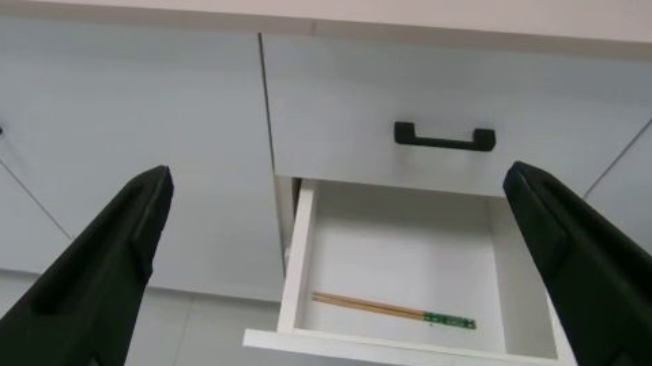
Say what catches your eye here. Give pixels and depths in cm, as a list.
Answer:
- drawer [400,351]: 48.9 cm
- black handle [444,143]: 43.4 cm
- chopsticks [391,312]: 68.8 cm

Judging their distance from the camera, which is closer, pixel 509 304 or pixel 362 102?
pixel 362 102

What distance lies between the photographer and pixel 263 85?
15.62 inches

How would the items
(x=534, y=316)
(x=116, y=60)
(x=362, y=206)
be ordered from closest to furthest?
(x=116, y=60), (x=534, y=316), (x=362, y=206)

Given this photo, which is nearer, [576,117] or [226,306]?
[576,117]

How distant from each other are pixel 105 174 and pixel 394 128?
1.104ft

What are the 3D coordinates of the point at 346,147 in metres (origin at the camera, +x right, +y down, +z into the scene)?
(0.021, -0.036, 0.463)

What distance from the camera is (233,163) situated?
1.596 feet

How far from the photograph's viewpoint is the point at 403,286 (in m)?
0.715

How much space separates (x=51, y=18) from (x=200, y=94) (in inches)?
5.09

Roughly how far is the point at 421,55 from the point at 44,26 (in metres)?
0.316

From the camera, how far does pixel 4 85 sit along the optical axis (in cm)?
41.3

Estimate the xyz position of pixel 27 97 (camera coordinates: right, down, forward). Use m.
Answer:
(-0.291, -0.084, 0.423)

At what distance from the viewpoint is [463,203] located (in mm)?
811

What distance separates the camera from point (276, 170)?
0.494 m

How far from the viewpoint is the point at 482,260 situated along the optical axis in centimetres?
74.6

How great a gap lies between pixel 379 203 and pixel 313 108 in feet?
1.369

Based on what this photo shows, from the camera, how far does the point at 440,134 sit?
0.442 metres
